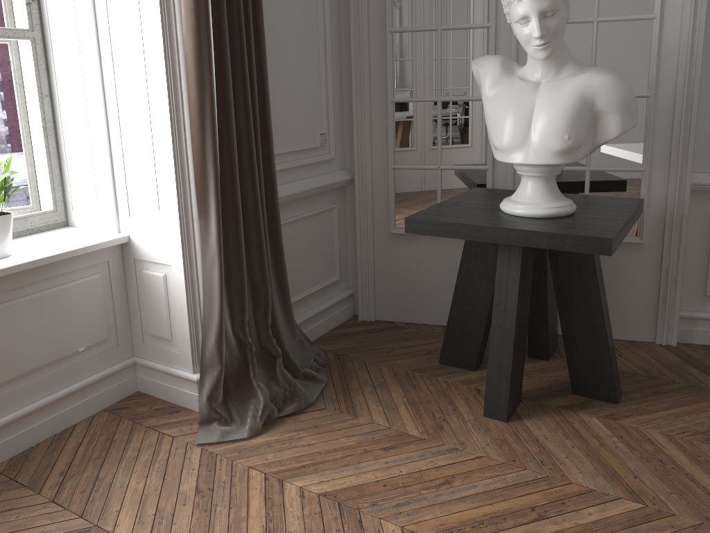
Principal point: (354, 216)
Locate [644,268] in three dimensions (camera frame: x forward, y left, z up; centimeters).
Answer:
(289, -136, -25)

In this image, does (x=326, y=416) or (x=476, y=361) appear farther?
(x=476, y=361)

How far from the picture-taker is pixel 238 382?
238cm

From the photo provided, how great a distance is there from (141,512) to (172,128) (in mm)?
1274

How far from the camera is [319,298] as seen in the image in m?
3.15

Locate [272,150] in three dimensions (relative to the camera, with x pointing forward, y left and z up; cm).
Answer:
(250, 34, 27)

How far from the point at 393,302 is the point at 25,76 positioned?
2.02 m

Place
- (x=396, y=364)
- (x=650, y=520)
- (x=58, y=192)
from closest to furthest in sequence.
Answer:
(x=650, y=520) < (x=58, y=192) < (x=396, y=364)

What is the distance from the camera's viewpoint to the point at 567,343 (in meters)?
2.46

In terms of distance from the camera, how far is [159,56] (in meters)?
2.18

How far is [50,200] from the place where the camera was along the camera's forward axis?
104 inches

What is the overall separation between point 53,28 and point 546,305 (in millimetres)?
2352

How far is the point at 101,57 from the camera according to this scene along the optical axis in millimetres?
2347

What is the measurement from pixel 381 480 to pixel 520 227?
0.97 metres

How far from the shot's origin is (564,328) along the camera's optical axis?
2.46 meters

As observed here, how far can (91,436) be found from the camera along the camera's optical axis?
229 cm

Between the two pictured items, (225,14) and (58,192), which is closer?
(225,14)

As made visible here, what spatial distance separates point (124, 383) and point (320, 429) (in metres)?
0.88

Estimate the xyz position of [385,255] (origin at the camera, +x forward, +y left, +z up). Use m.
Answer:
(3.23, -0.16, -0.21)

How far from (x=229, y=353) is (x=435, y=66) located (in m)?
1.63

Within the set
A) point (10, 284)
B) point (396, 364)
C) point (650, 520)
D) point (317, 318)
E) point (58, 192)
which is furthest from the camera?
point (317, 318)

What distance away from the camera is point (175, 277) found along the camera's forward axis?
2373 mm

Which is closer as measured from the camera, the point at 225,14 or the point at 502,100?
the point at 225,14
